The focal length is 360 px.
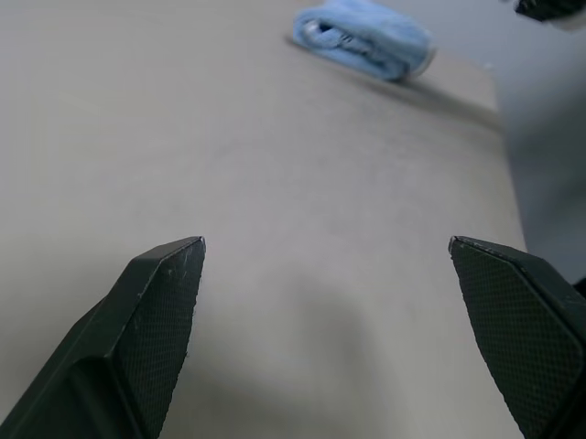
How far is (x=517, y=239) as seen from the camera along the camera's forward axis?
0.835 ft

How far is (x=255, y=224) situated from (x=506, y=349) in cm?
12.7

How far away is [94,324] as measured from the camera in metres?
0.061

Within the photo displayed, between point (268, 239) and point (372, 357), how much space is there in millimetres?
71

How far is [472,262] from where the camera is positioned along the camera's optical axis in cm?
9.0

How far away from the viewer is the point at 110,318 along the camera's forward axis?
0.200 ft

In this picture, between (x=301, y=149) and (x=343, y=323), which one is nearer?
(x=343, y=323)

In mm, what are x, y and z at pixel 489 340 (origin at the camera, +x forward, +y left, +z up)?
(82, -45, -28)

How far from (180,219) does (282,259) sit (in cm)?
5.2

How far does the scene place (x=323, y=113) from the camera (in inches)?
12.28

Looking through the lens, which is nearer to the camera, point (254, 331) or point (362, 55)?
point (254, 331)

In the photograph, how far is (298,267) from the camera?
171mm

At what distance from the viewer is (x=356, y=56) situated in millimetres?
420

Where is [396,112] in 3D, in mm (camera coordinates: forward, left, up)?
(371, -106, 112)

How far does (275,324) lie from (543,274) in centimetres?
9.8

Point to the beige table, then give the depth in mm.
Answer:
(230, 183), 200 mm

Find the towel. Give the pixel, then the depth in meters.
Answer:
(365,38), 0.396 meters

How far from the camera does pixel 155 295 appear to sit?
0.069 meters

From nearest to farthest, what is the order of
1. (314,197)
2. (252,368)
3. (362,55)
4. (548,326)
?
(548,326) < (252,368) < (314,197) < (362,55)
